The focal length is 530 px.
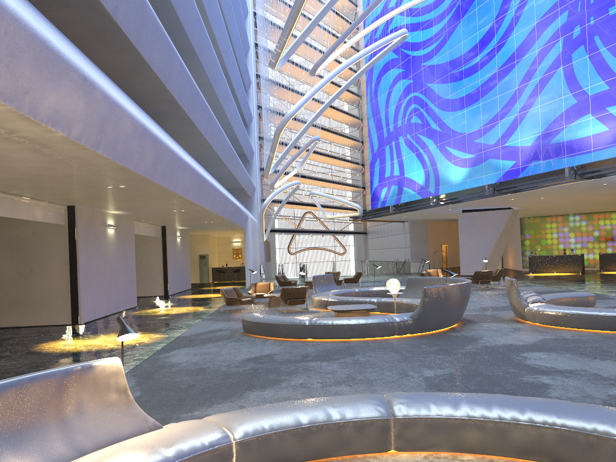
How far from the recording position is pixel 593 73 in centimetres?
2150

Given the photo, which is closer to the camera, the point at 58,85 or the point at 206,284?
the point at 58,85

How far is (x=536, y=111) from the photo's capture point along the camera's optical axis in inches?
965

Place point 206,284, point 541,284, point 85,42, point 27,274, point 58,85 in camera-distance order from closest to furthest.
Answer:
point 58,85 < point 85,42 < point 27,274 < point 541,284 < point 206,284

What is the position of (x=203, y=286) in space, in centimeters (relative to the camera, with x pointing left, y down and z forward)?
(673, 236, 3420)

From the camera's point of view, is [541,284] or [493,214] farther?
[493,214]

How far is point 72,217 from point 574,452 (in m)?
14.5

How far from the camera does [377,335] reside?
34.5 ft

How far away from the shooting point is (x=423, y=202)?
31.3m

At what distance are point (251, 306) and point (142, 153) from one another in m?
9.37

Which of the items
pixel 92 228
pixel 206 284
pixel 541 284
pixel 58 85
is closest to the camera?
pixel 58 85

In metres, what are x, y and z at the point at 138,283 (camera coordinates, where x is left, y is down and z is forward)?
(8.33, 1.66, 26.12)

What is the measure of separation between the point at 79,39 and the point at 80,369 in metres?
10.2

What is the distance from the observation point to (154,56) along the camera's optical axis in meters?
11.6

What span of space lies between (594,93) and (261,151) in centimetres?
3142

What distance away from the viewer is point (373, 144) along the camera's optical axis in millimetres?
40663

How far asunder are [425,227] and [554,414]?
4290 cm

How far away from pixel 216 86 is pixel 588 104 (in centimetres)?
1521

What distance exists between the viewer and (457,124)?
30379mm

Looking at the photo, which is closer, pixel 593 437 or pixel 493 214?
pixel 593 437

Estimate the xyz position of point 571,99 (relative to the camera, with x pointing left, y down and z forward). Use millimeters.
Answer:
(-11174, -6340, 22586)

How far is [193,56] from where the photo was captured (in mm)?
19585

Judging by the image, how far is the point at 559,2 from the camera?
23.0 metres
